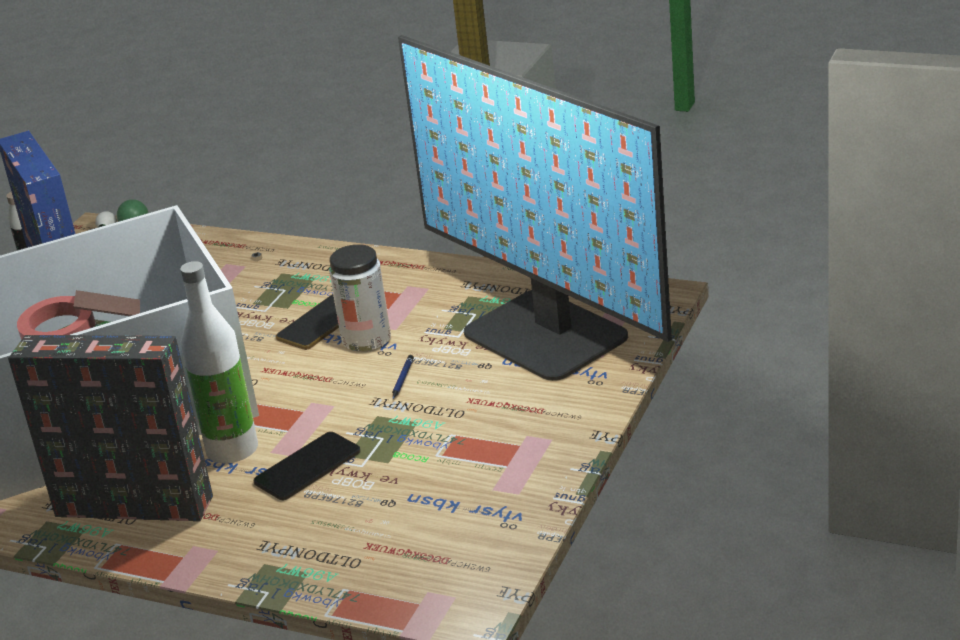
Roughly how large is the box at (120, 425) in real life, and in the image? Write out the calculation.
Physical span ≈ 22.6 cm
Opposite edges: (34, 446), (192, 409)
Span in the image = √((192 − 34)² + (446 − 409)²) = 162 px
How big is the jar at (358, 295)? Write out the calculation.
Physical span ≈ 16.7 cm
Opposite edges: (350, 245), (368, 351)
Span in the image = √((368 − 350)² + (351 − 245)²) = 108 px
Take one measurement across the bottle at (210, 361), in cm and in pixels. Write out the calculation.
Physical span ≈ 7.4 cm
Opposite edges: (186, 368), (239, 355)
Span in the image = √((239 − 186)² + (368 − 355)²) = 55 px
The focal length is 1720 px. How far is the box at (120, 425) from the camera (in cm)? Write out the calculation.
Distance from the camera = focal length × physical span ÷ span in the image = 1720 × 22.6 ÷ 162 = 240.0 cm
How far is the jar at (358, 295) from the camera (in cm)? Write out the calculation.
Distance from the camera = focal length × physical span ÷ span in the image = 1720 × 16.7 ÷ 108 = 266.0 cm
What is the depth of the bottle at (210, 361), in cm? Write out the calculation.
Distance from the camera = focal length × physical span ÷ span in the image = 1720 × 7.4 ÷ 55 = 231.4 cm
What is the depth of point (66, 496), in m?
2.347
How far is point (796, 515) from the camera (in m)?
3.359
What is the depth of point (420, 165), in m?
2.694
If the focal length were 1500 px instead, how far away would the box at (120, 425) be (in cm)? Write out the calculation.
Distance from the camera = focal length × physical span ÷ span in the image = 1500 × 22.6 ÷ 162 = 209.3 cm
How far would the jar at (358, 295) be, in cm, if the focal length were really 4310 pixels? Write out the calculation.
Distance from the camera = focal length × physical span ÷ span in the image = 4310 × 16.7 ÷ 108 = 666.5 cm
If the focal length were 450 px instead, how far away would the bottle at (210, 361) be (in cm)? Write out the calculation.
Distance from the camera = focal length × physical span ÷ span in the image = 450 × 7.4 ÷ 55 = 60.5 cm
